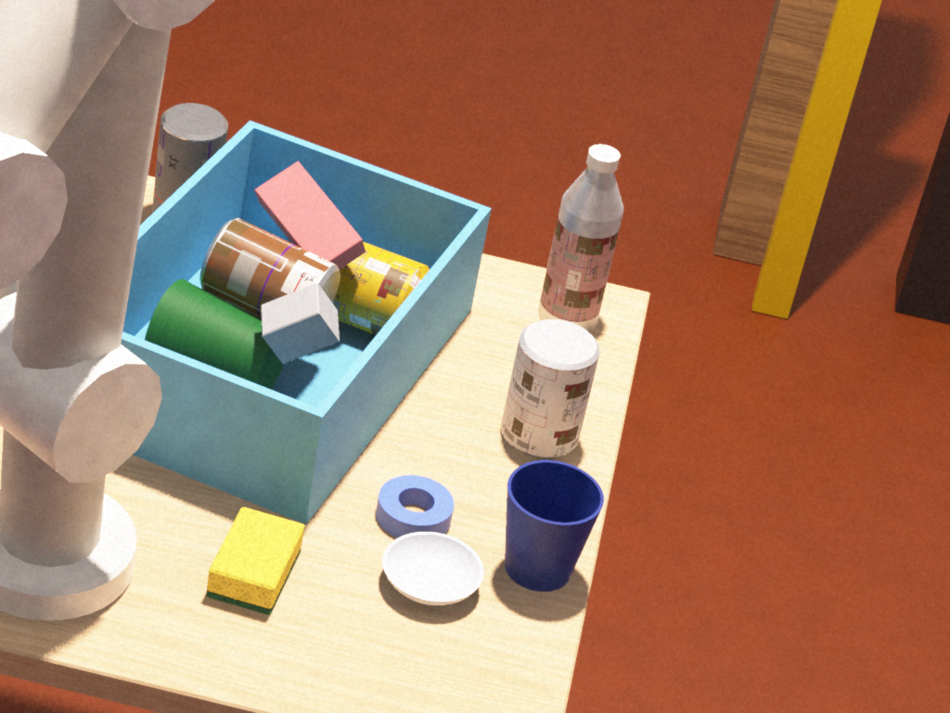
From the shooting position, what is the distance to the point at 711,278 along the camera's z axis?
3.840 metres

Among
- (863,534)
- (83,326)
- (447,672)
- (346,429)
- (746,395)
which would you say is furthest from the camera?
(746,395)

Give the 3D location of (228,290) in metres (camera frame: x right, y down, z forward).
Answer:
(-0.223, -0.060, 2.128)

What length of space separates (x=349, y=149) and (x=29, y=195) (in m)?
2.417

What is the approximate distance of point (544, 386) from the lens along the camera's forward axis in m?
2.108

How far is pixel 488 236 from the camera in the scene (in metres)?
3.834

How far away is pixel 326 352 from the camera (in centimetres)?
223.1

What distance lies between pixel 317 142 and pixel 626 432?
84.5cm

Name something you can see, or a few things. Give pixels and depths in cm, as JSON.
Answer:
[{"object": "cup", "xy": [212, 334], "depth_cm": 209.9}]

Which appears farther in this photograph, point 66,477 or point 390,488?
point 390,488

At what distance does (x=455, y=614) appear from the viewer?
77.83 inches

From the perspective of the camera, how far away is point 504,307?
234.1 centimetres

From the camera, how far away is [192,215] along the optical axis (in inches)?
87.95

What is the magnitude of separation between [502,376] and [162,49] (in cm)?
68.1

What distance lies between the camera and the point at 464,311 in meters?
2.306

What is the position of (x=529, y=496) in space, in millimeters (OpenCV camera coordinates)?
(47, 120, 2028)

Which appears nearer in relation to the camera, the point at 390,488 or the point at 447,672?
the point at 447,672

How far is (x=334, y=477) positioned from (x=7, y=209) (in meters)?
0.578
